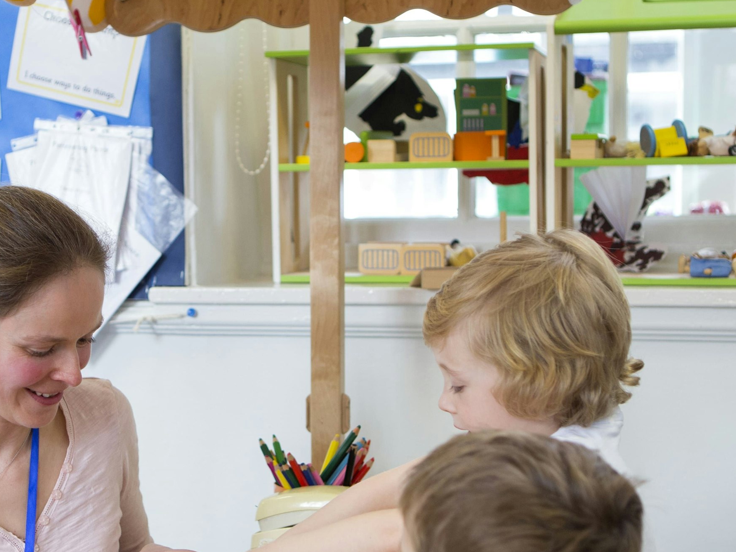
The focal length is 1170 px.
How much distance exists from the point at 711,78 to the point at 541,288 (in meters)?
1.39

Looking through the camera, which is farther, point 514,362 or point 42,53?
point 42,53

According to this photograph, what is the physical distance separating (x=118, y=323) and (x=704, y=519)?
129cm

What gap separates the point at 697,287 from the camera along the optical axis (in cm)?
231

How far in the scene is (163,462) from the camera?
2.58 metres

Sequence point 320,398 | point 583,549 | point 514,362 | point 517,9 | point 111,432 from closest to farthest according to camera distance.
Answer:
point 583,549
point 514,362
point 111,432
point 320,398
point 517,9

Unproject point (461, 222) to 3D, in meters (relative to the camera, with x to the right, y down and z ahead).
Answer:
(0.21, -0.12, 2.71)

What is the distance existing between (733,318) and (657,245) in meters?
0.37

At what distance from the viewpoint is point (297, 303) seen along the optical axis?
246 centimetres

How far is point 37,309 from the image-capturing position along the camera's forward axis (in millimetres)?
1393

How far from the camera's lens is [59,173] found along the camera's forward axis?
8.55 feet

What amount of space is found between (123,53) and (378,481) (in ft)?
4.80

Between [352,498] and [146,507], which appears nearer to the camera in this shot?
[352,498]

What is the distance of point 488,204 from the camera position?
8.88 feet

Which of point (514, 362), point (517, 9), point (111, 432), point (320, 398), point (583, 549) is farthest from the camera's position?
point (517, 9)

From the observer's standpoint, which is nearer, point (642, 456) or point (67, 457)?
point (67, 457)

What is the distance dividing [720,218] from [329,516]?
1.46 m

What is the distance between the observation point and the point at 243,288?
2.51 meters

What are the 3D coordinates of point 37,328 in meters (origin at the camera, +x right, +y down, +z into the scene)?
(-0.40, 0.06, 1.39)

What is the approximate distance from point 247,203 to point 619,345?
1.62 m

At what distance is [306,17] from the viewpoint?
2.05 m

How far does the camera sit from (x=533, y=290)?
1344 mm

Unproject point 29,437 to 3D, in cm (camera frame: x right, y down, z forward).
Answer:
(-46, 22, 155)
